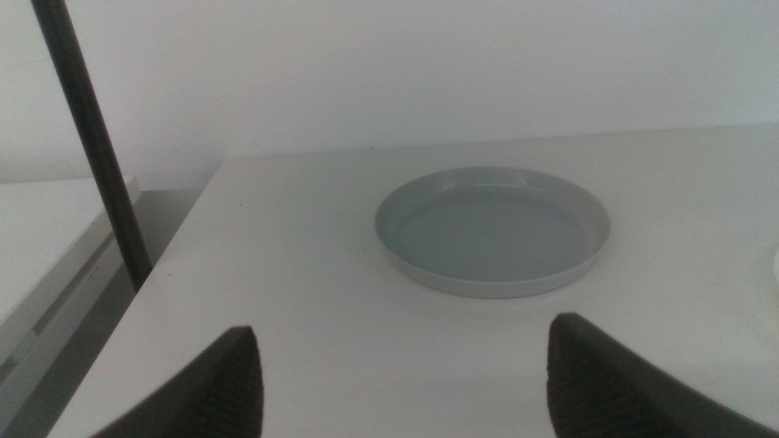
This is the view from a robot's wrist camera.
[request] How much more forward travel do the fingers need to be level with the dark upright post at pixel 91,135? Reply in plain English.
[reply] The approach depth from the fingertips to the dark upright post at pixel 91,135 is about 291 mm.
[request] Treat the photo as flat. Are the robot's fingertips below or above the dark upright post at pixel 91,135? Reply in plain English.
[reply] In the photo, the robot's fingertips are below the dark upright post at pixel 91,135.
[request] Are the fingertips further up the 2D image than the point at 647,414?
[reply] Yes.
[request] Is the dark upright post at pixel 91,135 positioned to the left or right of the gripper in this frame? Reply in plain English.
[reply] Compared with the jaws, the dark upright post at pixel 91,135 is off to the left.
